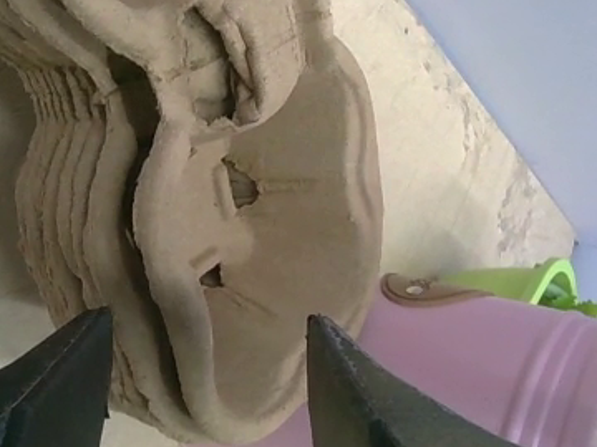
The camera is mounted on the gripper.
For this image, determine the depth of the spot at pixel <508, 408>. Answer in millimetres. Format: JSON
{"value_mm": 195}
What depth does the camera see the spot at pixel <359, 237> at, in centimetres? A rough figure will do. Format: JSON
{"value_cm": 21}
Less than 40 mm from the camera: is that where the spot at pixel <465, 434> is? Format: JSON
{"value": false}
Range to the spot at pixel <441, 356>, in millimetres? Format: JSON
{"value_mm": 214}
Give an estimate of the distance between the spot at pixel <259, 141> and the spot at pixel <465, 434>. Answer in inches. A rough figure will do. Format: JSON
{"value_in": 6}
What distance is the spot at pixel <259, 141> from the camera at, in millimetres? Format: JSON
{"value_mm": 210}
